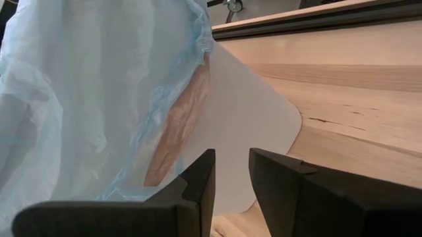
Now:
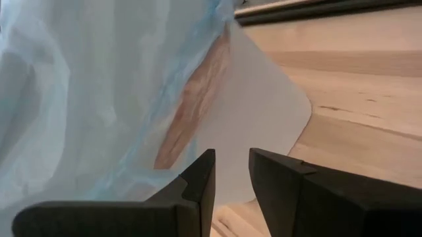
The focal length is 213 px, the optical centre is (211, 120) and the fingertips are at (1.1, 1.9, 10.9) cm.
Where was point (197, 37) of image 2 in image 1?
[180, 66]
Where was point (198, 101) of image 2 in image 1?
[181, 125]
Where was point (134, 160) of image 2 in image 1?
[124, 180]
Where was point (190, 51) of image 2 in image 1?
[174, 80]
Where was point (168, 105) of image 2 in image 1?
[154, 128]
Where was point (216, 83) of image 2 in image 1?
[197, 108]
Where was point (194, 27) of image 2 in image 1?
[177, 58]
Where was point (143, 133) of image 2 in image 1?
[132, 156]
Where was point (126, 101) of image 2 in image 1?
[115, 127]
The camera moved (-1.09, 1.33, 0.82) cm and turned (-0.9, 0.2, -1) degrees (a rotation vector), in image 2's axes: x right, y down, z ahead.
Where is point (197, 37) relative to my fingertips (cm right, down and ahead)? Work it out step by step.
In image 1: (180, 66)
Lens distortion: small
With the camera's turn undone = (180, 66) rotated by (0.9, -0.2, 1) degrees = (180, 62)
Disparity in y = 62 - 37 = 25 px
Pixels from centre = 62 - 120 = -58 px
Depth = (focal length · move down - pixels from centre · move ahead) / disparity = (213 · 1.33 - (-58) · 0.82) / 25 = (283.29 - (-47.56)) / 25 = 330.85 / 25 = 13.2 cm
Right of the camera = (x - centre x) · depth / focal length = (197 - 211) · 13.2 / 213 = -0.9 cm
Down from the camera = (y - centre y) · depth / focal length = (37 - 120) · 13.2 / 213 = -5.1 cm
From the fingertips = (right, down, depth) - fingertips = (-0.9, -5.1, 13.2) - (1.1, 1.9, 10.9) = (-2.0, -7.0, 2.3) cm
Would closing now pinch that exact spot? no
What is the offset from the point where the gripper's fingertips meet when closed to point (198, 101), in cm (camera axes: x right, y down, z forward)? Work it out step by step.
In image 1: (181, 125)
Lens distortion: small
With the camera's turn undone = (181, 125) rotated by (0.9, -0.2, 1) degrees = (180, 121)
Disparity in y = 121 - 101 = 20 px
Pixels from centre = 121 - 120 = 1 px
Depth = (focal length · move down - pixels from centre · move ahead) / disparity = (213 · 1.33 - 1 · 0.82) / 20 = (283.29 - 0.82) / 20 = 282.47 / 20 = 14.1 cm
Right of the camera = (x - centre x) · depth / focal length = (198 - 211) · 14.1 / 213 = -0.9 cm
Down from the camera = (y - centre y) · depth / focal length = (101 - 120) · 14.1 / 213 = -1.3 cm
From the fingertips = (right, down, depth) - fingertips = (-0.9, -1.3, 14.1) - (1.1, 1.9, 10.9) = (-2.0, -3.2, 3.2) cm
Would closing now pinch that exact spot? no
